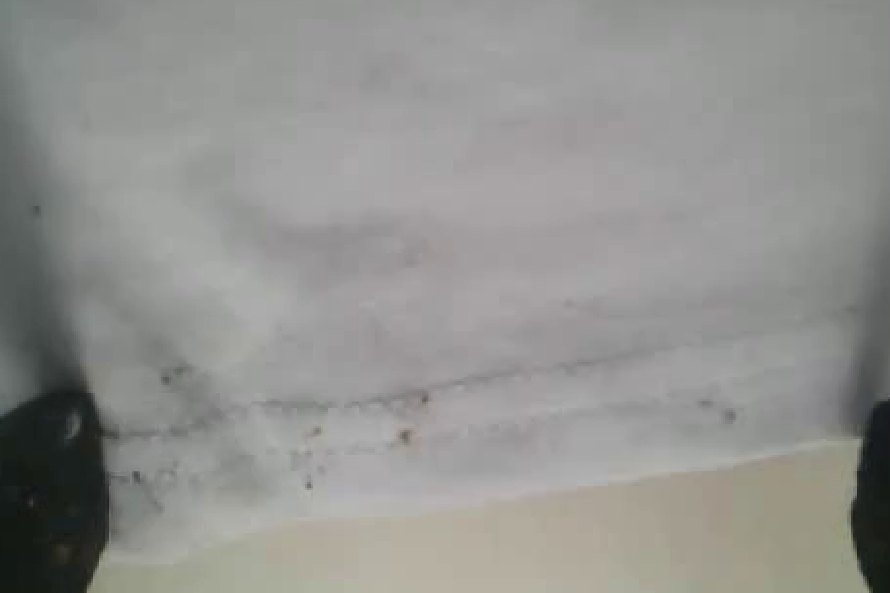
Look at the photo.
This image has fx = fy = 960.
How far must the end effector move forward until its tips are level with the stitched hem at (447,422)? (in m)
I'd say 0.015 meters.
